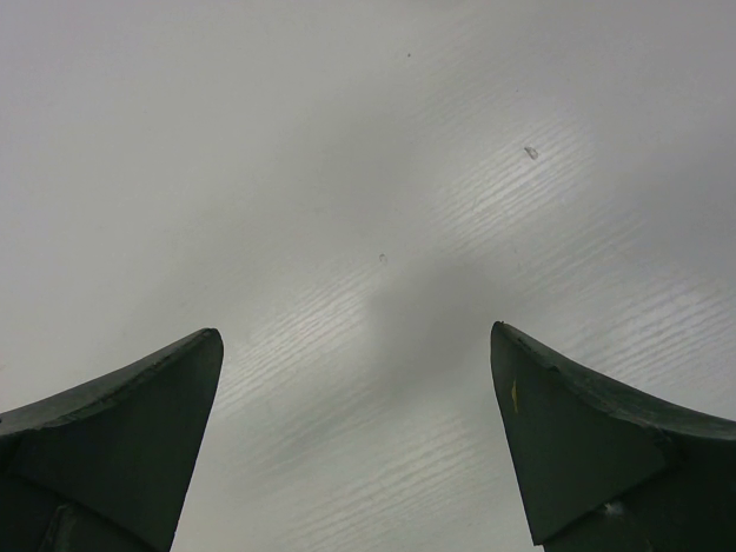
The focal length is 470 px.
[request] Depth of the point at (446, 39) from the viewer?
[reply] 23.9 centimetres
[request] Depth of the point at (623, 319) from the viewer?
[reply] 22.3 centimetres
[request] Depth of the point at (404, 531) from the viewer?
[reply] 24.4 centimetres
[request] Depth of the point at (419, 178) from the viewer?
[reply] 24.2 centimetres
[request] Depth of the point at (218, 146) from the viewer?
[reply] 26.5 centimetres
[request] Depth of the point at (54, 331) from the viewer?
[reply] 28.9 centimetres
